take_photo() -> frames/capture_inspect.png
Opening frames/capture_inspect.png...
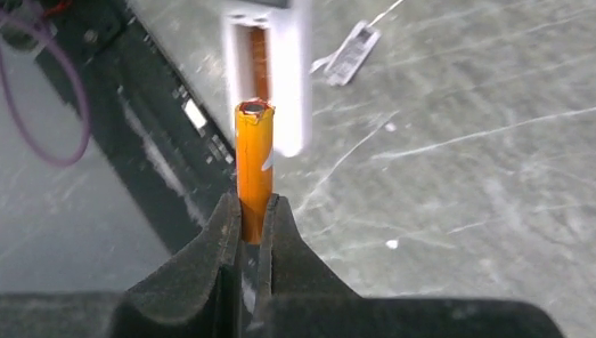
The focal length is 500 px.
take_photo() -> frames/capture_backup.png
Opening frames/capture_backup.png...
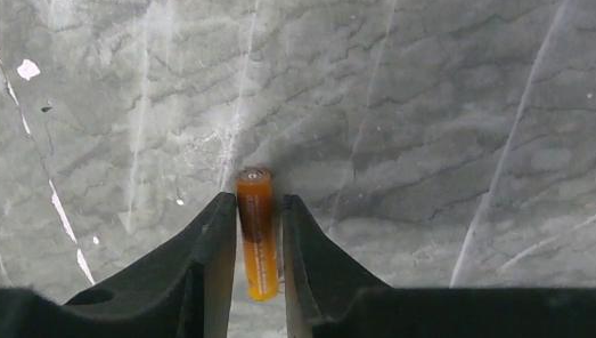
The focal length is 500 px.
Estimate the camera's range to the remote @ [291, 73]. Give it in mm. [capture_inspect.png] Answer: 241 millimetres
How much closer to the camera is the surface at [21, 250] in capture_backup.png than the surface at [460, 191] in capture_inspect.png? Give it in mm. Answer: 267 millimetres
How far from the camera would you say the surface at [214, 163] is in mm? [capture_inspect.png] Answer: 497 millimetres
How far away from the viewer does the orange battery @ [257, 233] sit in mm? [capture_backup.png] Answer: 150 millimetres
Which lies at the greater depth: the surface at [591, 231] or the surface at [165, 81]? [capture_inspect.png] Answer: The surface at [165, 81]
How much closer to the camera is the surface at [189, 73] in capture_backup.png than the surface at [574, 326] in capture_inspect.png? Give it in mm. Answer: 297 millimetres
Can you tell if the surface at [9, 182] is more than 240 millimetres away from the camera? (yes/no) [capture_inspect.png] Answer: Yes
